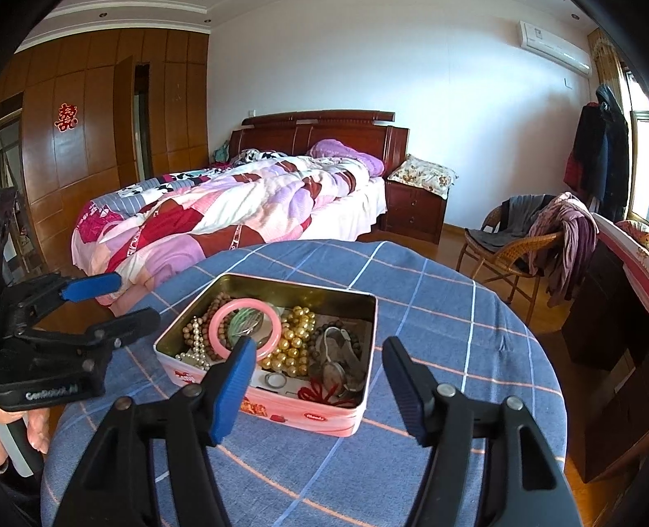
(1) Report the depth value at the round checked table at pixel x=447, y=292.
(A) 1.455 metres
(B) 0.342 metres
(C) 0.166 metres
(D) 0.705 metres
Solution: (B) 0.342 metres
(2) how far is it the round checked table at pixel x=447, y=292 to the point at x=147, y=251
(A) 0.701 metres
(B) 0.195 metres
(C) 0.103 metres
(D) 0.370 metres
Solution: (A) 0.701 metres
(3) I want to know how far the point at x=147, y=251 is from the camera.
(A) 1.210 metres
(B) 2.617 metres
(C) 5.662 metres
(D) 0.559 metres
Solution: (D) 0.559 metres
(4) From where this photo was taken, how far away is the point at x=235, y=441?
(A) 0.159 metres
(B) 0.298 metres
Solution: (A) 0.159 metres
